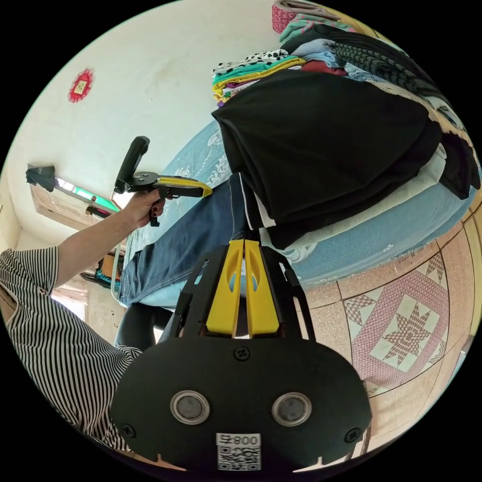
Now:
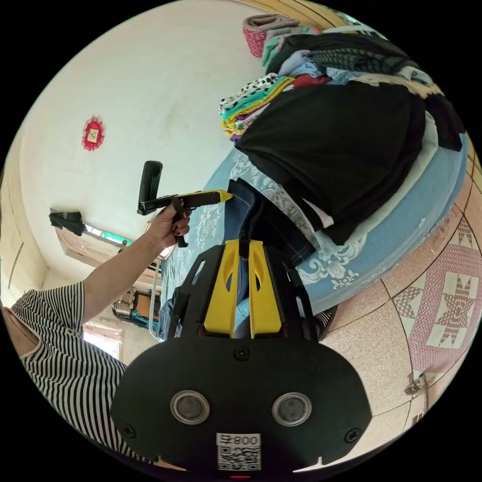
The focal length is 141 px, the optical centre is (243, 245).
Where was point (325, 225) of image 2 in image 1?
[265, 225]
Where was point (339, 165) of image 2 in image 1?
[302, 162]
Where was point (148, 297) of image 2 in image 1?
[112, 256]
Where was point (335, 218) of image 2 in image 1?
[277, 220]
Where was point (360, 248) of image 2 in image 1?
[306, 254]
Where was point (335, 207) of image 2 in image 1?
[282, 210]
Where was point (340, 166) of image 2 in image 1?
[303, 164]
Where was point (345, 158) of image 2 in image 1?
[314, 157]
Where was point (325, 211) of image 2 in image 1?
[267, 211]
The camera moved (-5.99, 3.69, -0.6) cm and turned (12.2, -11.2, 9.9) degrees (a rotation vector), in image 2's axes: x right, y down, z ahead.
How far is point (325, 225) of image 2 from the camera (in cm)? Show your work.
Match in image 1: (265, 225)
Lens distortion: too large to triangulate
Depth by eye ≈ 20.3 cm
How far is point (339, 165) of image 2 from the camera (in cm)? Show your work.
Match in image 1: (302, 162)
Lens distortion: too large to triangulate
Depth by eye ≈ 17.9 cm
